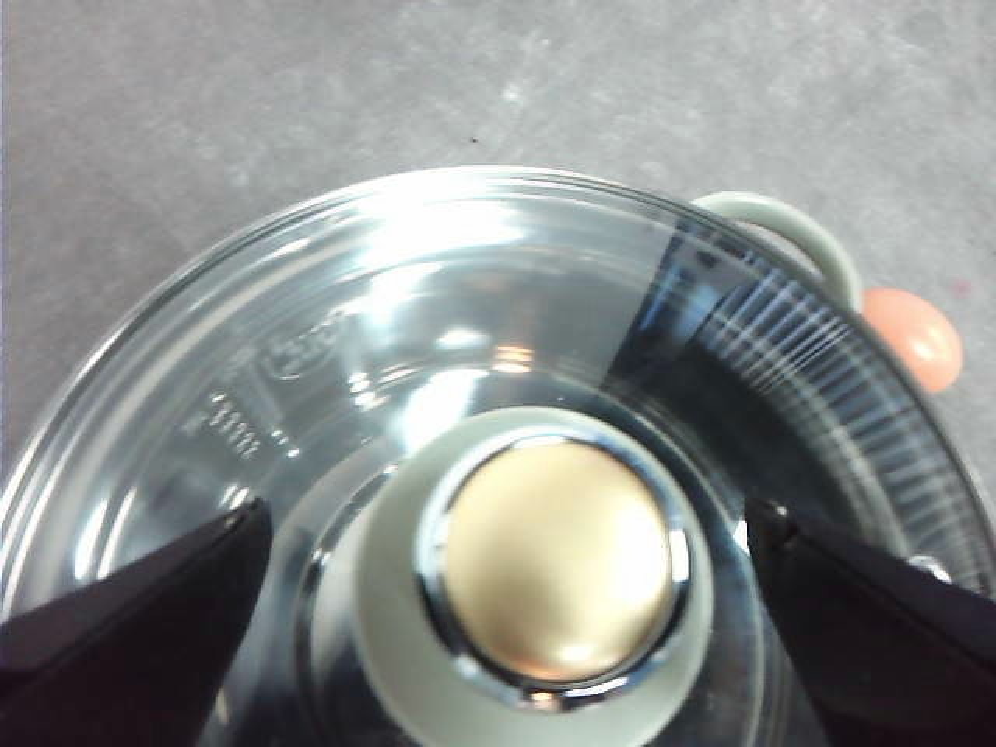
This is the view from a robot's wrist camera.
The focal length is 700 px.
If I put my fingers on the right side of the brown egg at (914,327), from the camera's view, are they between the brown egg at (914,327) and the lid? no
Does moving the brown egg at (914,327) a short way to the right in the image take it farther from the lid? yes
If a lamp at the camera lit two equally pale objects, which would get more light, the brown egg at (914,327) or the lid? the lid
